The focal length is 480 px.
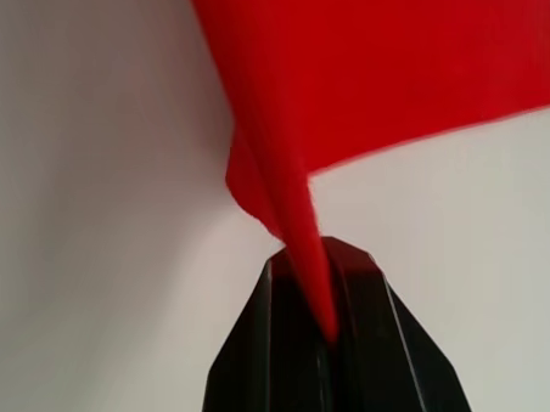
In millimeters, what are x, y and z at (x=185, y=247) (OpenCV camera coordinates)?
(-23, 11, 124)

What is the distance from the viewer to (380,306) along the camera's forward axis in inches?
2.62

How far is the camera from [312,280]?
0.071m

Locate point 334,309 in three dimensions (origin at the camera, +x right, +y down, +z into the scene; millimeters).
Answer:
(8, 15, 68)

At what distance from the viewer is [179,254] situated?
0.123 metres

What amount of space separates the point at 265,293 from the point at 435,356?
2.5cm

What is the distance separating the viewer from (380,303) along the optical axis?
2.64 inches

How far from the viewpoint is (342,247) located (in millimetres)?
77

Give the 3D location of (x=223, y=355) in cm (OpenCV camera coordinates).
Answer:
(-0.7, 2.0, 6.4)

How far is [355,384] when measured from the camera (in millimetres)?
60

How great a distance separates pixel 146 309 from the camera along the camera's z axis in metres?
0.117

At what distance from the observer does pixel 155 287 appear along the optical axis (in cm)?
12.0

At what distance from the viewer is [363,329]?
63 mm
